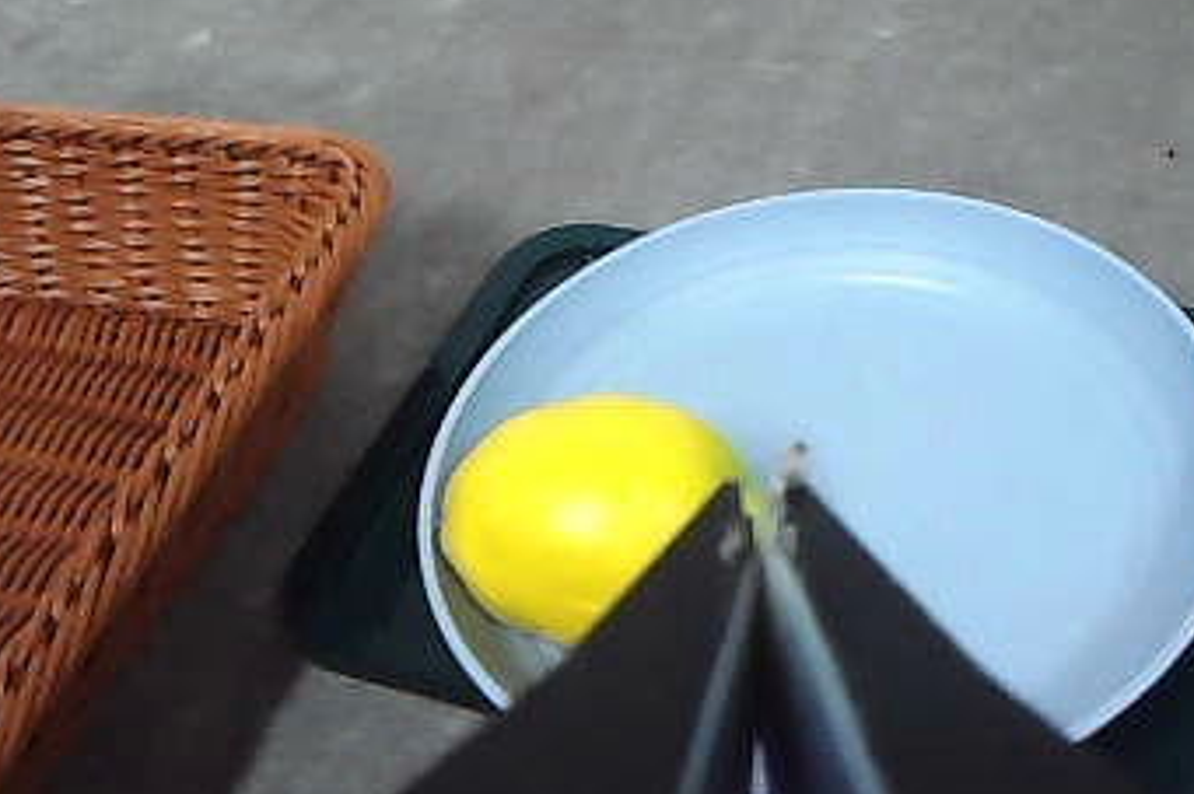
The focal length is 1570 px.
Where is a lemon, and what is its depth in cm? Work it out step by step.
Location: (579, 487)
Endpoints: (469, 590), (683, 410)
Apparent size = sqrt((683 - 469)**2 + (590 - 410)**2) = 280 px
Real size ~ 6.2 cm
Distance from the camera = focal length * real size / apparent size = 1570 * 6.2 / 280 = 34.8 cm
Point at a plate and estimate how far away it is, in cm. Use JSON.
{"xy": [1017, 417], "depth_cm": 41.0}
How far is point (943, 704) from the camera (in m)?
0.091
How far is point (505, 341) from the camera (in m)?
0.428
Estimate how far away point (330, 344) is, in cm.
48.5
